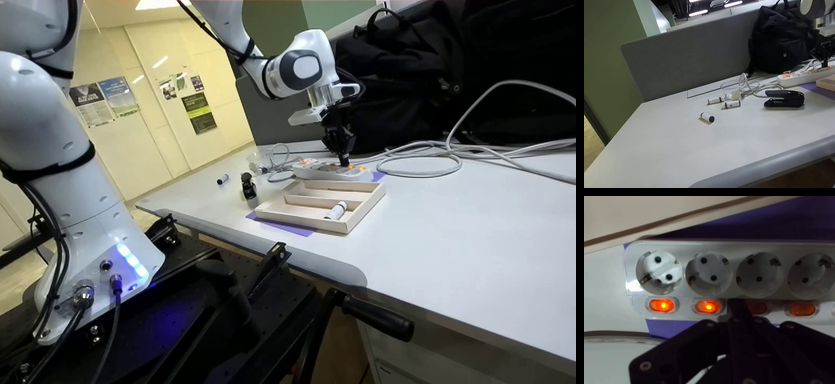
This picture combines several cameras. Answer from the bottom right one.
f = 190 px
- camera depth of the adapter seen at x=686, y=307 (centimetres): 17.4
- camera depth of the surface at x=665, y=263 (centimetres): 17.4
- camera depth of the surface at x=666, y=309 (centimetres): 17.4
- camera depth of the surface at x=758, y=251 (centimetres): 15.3
- camera depth of the surface at x=586, y=248 (centimetres): 16.4
